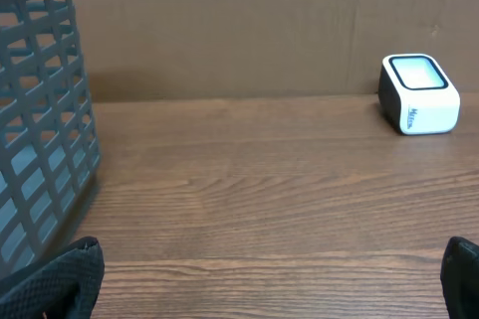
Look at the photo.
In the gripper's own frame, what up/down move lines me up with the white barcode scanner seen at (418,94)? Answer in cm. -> Down by 7.1 cm
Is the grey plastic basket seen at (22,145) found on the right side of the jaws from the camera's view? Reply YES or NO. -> NO
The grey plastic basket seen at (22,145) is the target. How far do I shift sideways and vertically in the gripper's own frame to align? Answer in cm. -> Left by 17.3 cm and down by 3.1 cm
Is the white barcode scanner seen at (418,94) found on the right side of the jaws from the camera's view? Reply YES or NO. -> YES
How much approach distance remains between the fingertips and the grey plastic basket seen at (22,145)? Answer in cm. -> About 13.1 cm
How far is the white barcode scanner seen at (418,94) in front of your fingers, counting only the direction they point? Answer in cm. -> About 37.1 cm
